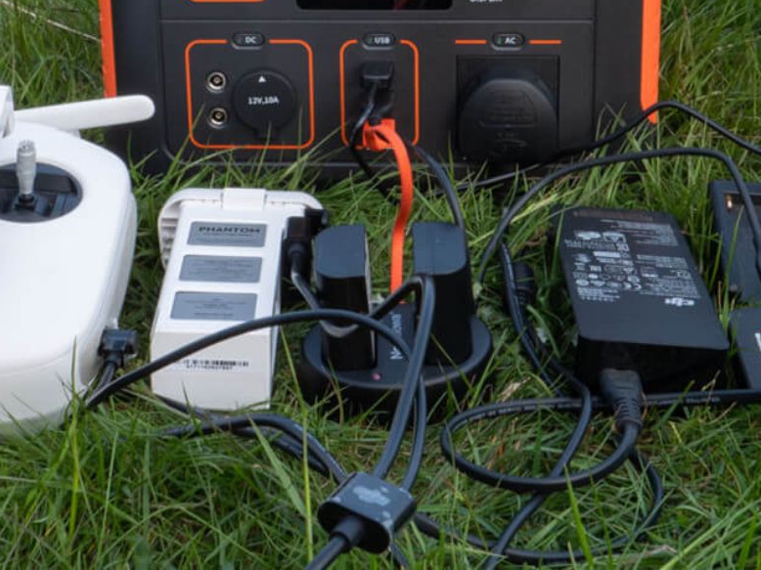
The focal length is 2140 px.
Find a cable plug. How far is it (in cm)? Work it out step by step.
Location: (367, 511)
Edges: (316, 515), (415, 507)
Size in pixels = sqrt((415 - 316)^2 + (515 - 507)^2) = 99 px
Actual size ≈ 3.7 cm
Depth = focal length * actual size / size in pixels = 2140 * 3.7 / 99 = 80.0 cm
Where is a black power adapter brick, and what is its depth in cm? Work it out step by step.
Location: (637, 299)
Edges: (580, 207), (693, 383)
Size in pixels = sqrt((693 - 580)^2 + (383 - 207)^2) = 209 px
Actual size ≈ 9.7 cm
Depth = focal length * actual size / size in pixels = 2140 * 9.7 / 209 = 99.3 cm
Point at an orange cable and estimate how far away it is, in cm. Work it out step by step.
Location: (405, 178)
Edges: (386, 118), (401, 283)
Size in pixels = sqrt((401 - 386)^2 + (283 - 118)^2) = 166 px
Actual size ≈ 8.1 cm
Depth = focal length * actual size / size in pixels = 2140 * 8.1 / 166 = 104.4 cm
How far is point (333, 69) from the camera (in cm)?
110.3
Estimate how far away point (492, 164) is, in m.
1.121
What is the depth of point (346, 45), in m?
1.098
